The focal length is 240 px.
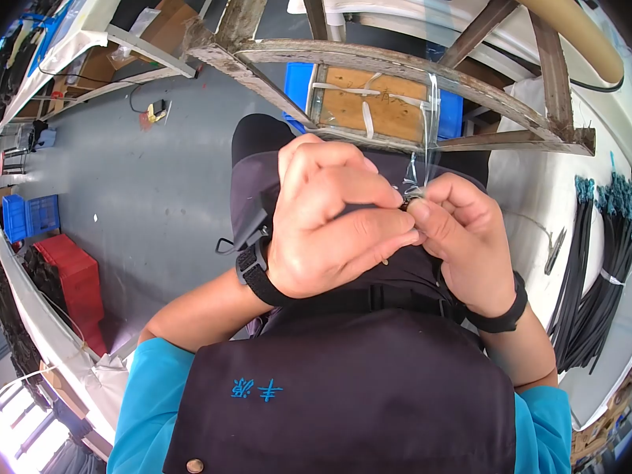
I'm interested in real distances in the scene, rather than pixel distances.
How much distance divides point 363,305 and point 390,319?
7.5 centimetres

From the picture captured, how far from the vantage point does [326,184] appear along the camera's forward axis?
11.9cm

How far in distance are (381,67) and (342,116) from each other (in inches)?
18.92

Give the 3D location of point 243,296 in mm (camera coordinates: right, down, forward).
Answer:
(-65, 53, 206)

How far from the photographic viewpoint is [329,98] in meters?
0.560

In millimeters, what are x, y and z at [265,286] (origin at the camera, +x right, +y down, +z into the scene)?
(-42, 41, 196)

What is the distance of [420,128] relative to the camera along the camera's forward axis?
1.797ft

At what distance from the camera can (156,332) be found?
22.8cm

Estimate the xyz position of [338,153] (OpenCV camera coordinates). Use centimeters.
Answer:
(1.3, -4.8, 13.4)

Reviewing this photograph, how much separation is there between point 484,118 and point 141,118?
167.0 cm

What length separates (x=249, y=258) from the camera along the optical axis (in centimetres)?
19.9

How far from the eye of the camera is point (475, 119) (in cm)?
68.1

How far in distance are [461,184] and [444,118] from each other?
1.879ft

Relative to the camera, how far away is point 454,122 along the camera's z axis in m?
0.559

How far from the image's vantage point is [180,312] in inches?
8.75

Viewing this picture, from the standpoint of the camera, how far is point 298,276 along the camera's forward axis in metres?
0.148
